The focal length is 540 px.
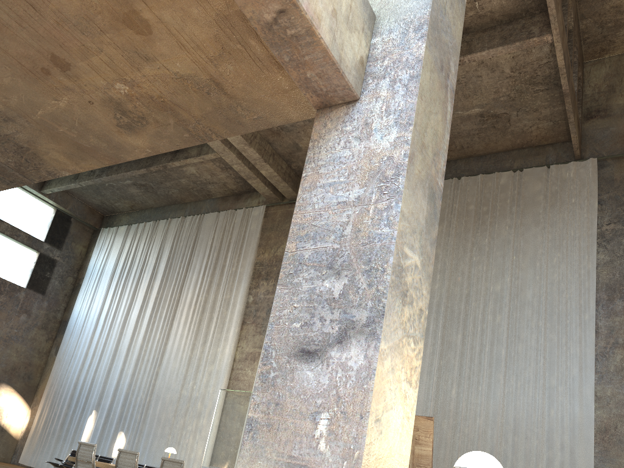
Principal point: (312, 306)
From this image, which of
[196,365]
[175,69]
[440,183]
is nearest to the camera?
[440,183]

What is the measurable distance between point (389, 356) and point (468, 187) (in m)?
10.9

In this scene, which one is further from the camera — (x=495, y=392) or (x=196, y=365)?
(x=196, y=365)

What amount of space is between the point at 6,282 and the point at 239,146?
9.75 m

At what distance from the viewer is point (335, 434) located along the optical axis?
2.61 meters

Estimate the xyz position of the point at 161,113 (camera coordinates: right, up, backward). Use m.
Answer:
(-1.36, 1.74, -4.81)

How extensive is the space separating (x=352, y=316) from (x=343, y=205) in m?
0.73

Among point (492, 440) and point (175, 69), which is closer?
point (175, 69)

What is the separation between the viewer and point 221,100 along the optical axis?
4.50m

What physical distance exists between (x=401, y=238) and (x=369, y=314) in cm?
49

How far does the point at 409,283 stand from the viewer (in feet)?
9.97

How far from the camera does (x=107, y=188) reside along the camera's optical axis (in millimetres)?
18417

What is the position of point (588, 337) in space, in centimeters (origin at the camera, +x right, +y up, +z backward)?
(524, -60, -1016)

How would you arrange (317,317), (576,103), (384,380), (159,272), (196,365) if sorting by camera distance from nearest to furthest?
(384,380), (317,317), (576,103), (196,365), (159,272)

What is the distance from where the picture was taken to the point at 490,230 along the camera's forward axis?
1200 centimetres

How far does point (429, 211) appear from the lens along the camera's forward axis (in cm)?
334

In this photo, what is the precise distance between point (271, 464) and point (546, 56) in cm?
1025

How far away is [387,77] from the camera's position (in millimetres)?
3372

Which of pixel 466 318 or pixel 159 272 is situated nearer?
pixel 466 318

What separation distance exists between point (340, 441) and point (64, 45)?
12.5ft

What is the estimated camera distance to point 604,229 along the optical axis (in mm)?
10921

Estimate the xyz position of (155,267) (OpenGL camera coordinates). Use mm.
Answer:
(-5159, 1289, -17606)

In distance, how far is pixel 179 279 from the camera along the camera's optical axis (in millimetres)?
16679
